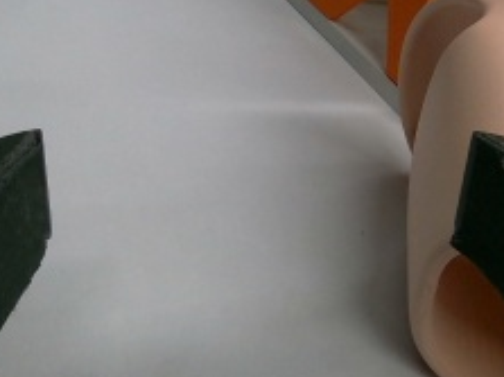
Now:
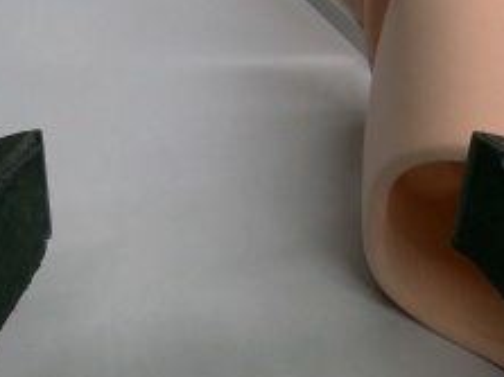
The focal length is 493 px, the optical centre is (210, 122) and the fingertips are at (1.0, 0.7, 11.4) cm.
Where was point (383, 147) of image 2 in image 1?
[433, 215]
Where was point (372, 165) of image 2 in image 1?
[421, 231]
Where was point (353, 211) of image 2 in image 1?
[390, 273]
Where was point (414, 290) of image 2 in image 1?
[460, 366]
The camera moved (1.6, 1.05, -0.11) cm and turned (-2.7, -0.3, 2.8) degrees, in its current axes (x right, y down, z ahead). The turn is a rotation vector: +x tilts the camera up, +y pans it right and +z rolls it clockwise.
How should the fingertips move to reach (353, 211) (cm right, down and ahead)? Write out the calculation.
In image 1: (390, 273)
Lens distortion: small
With the camera's turn undone = (390, 273) rotated by (2.7, 0.3, -2.8) degrees = (397, 239)
Parallax in x = 397 - 353 = 44 px
Pixels from centre = 397 - 210 = 187 px
Depth = (focal length · move right - pixels from centre · move ahead) / parallax = (493 · 1.6 - 187 · (-0.11)) / 44 = (788.8 - (-20.57)) / 44 = 809.37 / 44 = 18.4 cm
Right of the camera = (x - centre x) · depth / focal length = (353 - 210) · 18.4 / 493 = 5.3 cm
Down from the camera = (y - centre y) · depth / focal length = (211 - 122) · 18.4 / 493 = 3.3 cm
From the fingertips = (right, down, depth) - fingertips = (5.3, 3.3, 18.4) - (1.0, 0.7, 11.4) = (4.3, 2.6, 7.0) cm
Between the fingers? no
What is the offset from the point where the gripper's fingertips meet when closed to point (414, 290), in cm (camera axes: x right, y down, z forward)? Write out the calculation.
In image 1: (460, 366)
Lens distortion: small
With the camera's turn undone = (460, 366) rotated by (2.7, 0.3, -2.8) degrees = (469, 326)
Parallax in x = 469 - 414 = 55 px
Pixels from centre = 469 - 210 = 259 px
Depth = (focal length · move right - pixels from centre · move ahead) / parallax = (493 · 1.6 - 259 · (-0.11)) / 55 = (788.8 - (-28.49)) / 55 = 817.29 / 55 = 14.9 cm
Right of the camera = (x - centre x) · depth / focal length = (414 - 210) · 14.9 / 493 = 6.2 cm
Down from the camera = (y - centre y) · depth / focal length = (290 - 122) · 14.9 / 493 = 5.1 cm
From the fingertips = (right, down, depth) - fingertips = (6.2, 5.1, 14.9) - (1.0, 0.7, 11.4) = (5.2, 4.4, 3.5) cm
Between the fingers? no
